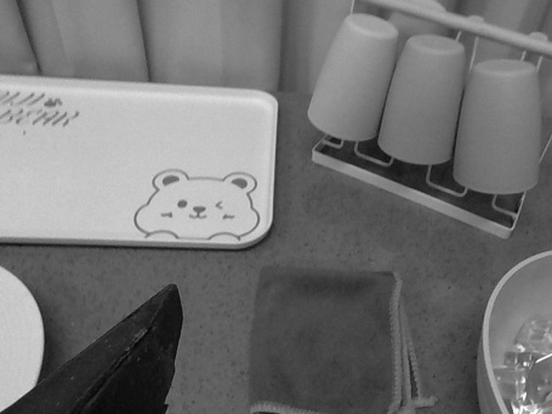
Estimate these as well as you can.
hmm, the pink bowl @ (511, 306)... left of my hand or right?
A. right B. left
A
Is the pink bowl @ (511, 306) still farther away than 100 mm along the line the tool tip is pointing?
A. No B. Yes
B
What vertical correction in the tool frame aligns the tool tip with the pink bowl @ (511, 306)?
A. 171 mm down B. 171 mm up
A
